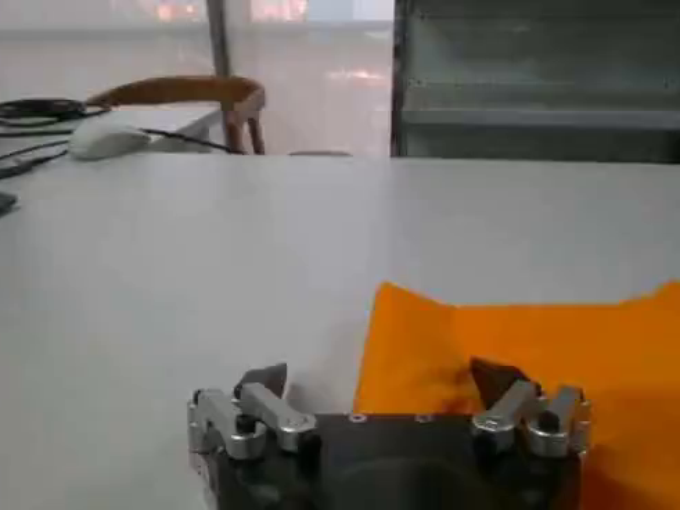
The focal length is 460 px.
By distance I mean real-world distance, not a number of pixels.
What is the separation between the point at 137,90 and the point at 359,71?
31.47 inches

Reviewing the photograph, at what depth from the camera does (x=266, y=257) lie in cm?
35.8

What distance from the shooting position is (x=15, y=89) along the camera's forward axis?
6.565 feet

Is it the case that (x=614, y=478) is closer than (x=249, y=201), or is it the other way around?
(x=614, y=478)

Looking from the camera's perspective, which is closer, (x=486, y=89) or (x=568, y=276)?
(x=568, y=276)

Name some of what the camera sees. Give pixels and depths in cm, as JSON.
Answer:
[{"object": "shirt", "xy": [603, 374], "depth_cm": 22.7}]

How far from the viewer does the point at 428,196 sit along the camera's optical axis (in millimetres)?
468

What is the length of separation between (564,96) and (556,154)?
0.246m

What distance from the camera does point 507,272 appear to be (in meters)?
0.326

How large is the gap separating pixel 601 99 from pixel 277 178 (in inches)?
47.72

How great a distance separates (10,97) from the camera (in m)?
2.017

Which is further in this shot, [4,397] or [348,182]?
[348,182]

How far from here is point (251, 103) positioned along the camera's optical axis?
1.412 meters

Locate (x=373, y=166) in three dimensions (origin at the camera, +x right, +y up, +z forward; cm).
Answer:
(4.1, 10.7, 55.9)

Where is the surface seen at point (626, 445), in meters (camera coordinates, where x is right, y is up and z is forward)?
(0.123, -0.081, 0.189)

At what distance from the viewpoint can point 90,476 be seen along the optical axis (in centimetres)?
18.8

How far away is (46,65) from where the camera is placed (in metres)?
1.938

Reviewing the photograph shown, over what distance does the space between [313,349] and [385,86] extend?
1.650 m
